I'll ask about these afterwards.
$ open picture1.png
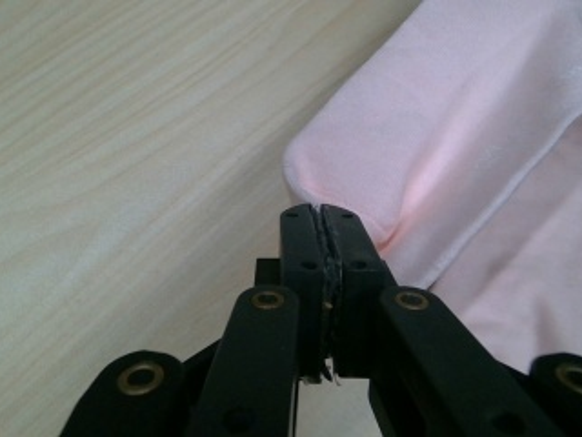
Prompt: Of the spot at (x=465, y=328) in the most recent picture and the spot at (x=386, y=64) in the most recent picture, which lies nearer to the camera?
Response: spot at (x=465, y=328) in the most recent picture

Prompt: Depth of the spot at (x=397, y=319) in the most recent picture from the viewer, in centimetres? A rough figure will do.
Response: 7

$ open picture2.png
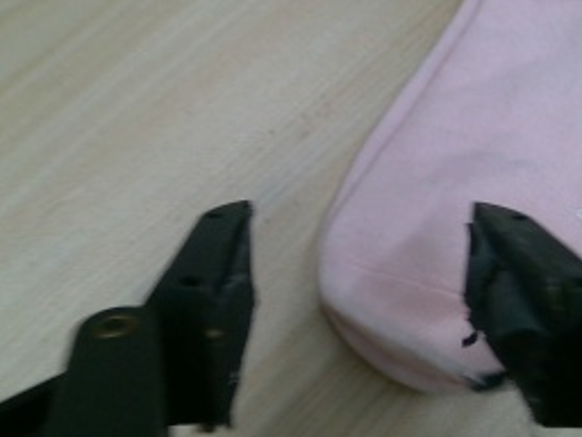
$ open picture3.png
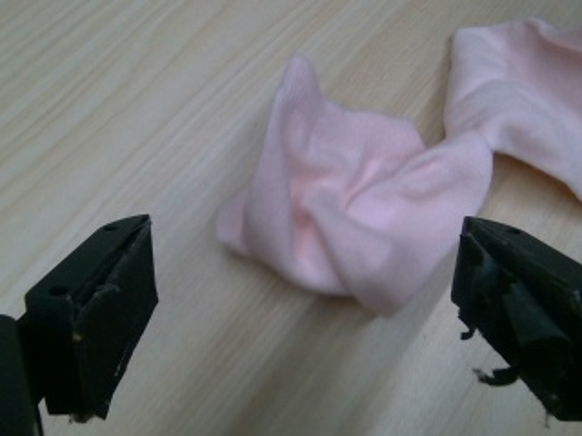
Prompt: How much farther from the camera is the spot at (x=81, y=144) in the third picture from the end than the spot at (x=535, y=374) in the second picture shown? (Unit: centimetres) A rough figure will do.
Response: 10

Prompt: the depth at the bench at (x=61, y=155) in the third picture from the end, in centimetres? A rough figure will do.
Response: 17

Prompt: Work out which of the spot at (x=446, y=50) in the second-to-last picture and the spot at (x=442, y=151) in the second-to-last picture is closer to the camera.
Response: spot at (x=442, y=151) in the second-to-last picture

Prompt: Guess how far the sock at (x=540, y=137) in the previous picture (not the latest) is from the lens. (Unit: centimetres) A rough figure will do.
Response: 14

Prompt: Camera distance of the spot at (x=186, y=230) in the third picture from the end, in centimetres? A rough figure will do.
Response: 17

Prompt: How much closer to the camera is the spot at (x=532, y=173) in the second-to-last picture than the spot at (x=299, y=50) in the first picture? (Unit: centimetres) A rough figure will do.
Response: 7

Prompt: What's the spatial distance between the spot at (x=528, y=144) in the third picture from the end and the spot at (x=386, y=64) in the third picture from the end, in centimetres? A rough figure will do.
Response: 6

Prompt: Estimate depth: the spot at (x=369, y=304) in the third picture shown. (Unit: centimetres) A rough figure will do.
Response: 13

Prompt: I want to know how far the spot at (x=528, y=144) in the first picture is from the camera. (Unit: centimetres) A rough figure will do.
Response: 16

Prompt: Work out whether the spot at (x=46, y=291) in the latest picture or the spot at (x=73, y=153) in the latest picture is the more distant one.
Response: spot at (x=73, y=153) in the latest picture

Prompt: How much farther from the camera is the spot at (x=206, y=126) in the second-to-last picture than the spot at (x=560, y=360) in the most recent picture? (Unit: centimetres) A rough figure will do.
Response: 9

